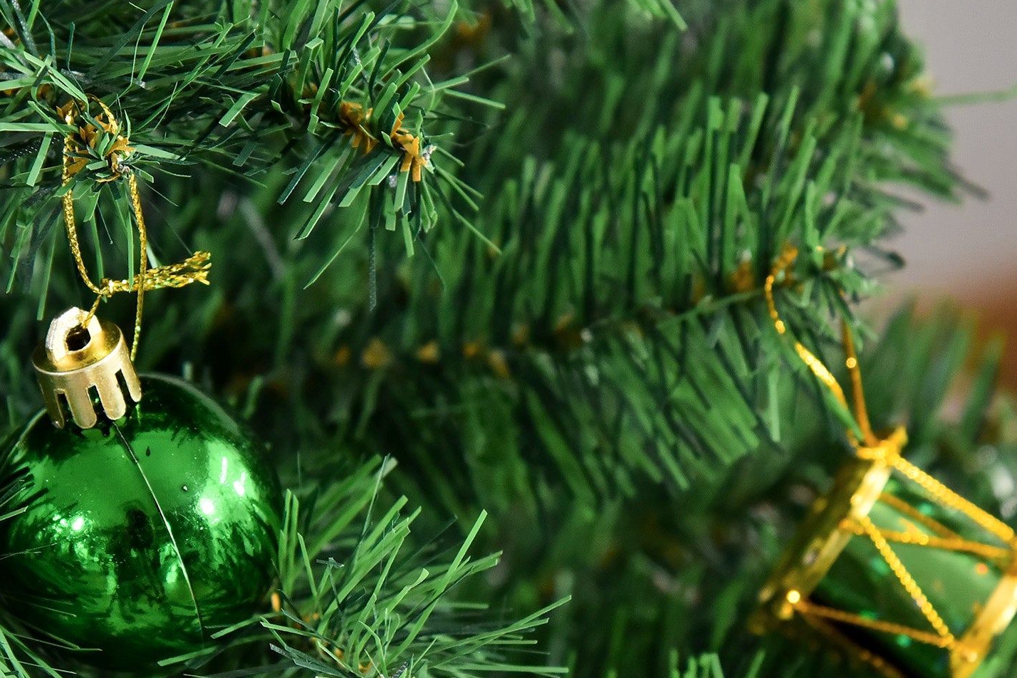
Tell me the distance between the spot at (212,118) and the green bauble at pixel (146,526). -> 0.04 m
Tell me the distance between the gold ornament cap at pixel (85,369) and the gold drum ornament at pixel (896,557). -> 0.11 m
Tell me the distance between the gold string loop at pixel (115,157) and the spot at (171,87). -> 0.01 m
